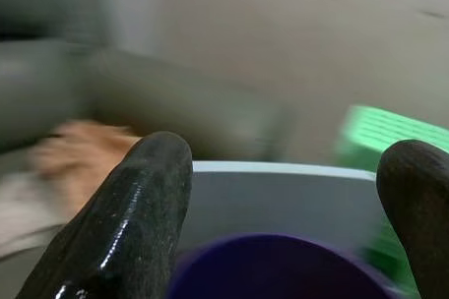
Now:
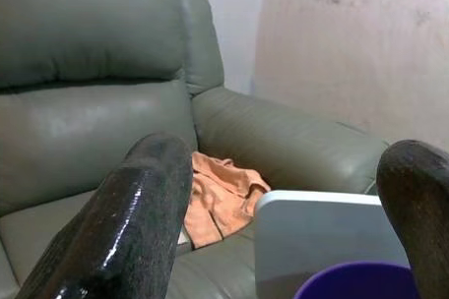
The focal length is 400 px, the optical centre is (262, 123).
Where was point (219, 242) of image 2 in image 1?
hidden
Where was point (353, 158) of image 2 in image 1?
[254, 121]
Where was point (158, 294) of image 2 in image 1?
on the gripper
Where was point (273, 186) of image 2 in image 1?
hidden
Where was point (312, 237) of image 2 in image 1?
[204, 210]
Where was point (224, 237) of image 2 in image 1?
hidden
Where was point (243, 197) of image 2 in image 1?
hidden
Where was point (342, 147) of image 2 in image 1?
[242, 109]
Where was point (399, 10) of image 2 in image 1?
out of view
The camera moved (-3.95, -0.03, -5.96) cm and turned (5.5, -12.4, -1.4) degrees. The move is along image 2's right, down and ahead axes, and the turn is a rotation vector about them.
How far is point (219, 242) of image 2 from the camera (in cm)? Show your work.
In image 1: hidden, so can't triangulate
Estimated depth ~ 78.0 cm
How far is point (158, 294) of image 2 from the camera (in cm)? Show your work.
In image 1: it moves with the camera, so can't triangulate
Estimated depth ~ 7.8 cm
